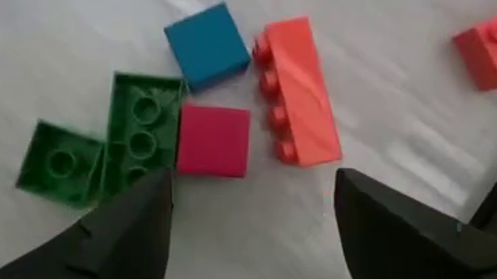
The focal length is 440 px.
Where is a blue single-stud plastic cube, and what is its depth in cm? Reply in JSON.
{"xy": [211, 54], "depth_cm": 19.4}
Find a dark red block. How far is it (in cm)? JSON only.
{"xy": [214, 126], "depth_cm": 19.2}
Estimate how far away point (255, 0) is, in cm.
22.7
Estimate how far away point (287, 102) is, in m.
0.191
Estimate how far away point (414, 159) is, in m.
0.220
